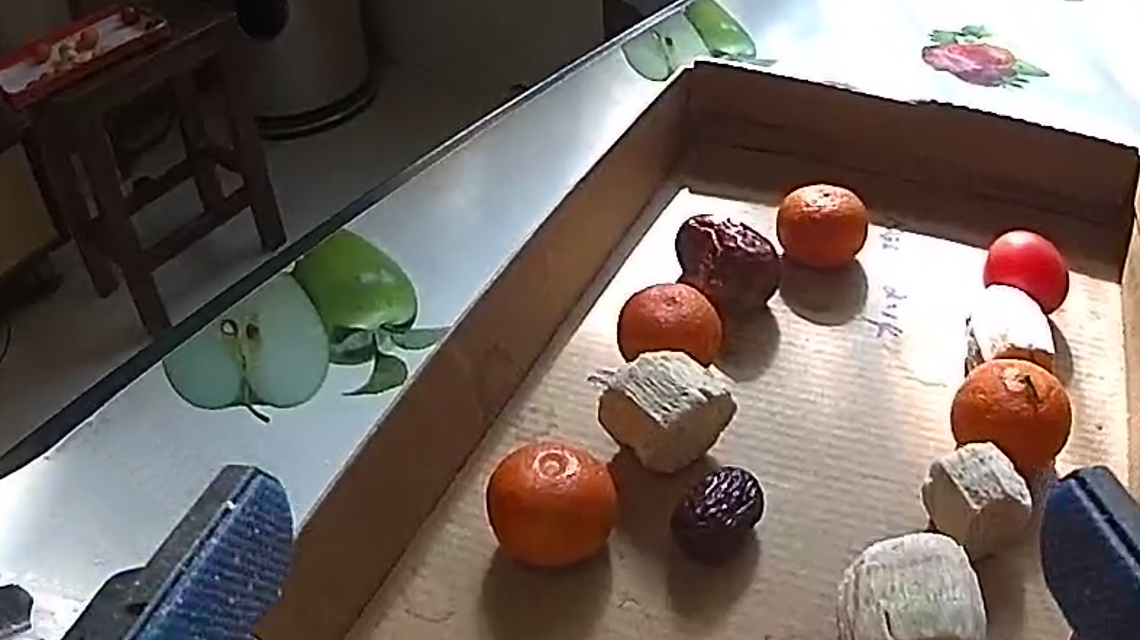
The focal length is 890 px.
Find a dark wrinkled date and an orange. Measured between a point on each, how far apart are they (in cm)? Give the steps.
Dark wrinkled date: at (724, 507), depth ≈ 21.8 cm
Orange: at (546, 488), depth ≈ 21.2 cm
Offset in the image plane ≈ 4.5 cm
Depth offset = 21.8 - 21.2 = 0.6 cm
Straight-line distance = √(offset in the image plane² + depth offset²) = √(4.5² + 0.6²) = 4.5 cm
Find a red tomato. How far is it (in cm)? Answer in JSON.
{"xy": [1021, 259], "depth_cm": 28.6}
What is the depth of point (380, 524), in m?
0.213
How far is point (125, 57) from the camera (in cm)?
120.5
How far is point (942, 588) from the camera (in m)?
0.179
